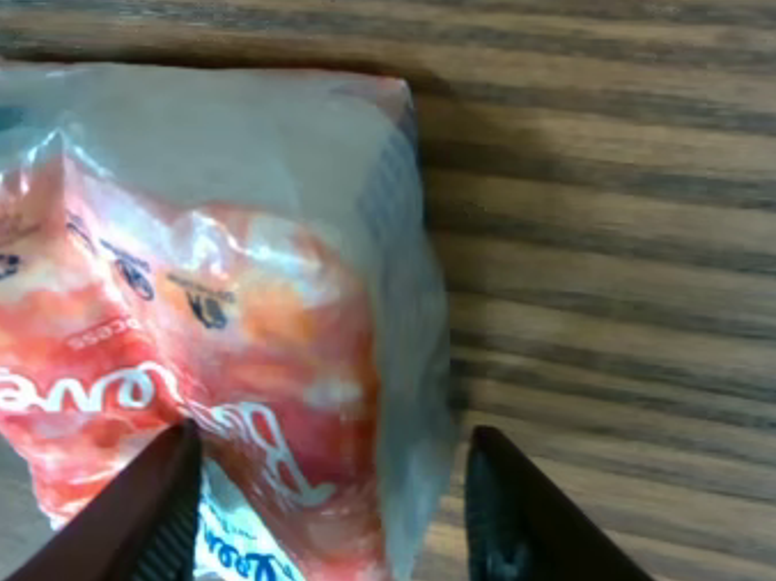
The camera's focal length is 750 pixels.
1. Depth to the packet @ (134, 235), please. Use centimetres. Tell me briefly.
Around 6.0 centimetres.
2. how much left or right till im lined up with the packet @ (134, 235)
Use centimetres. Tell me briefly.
My estimate is 1.6 centimetres left.
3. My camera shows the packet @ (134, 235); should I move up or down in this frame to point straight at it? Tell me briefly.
I'd say up.
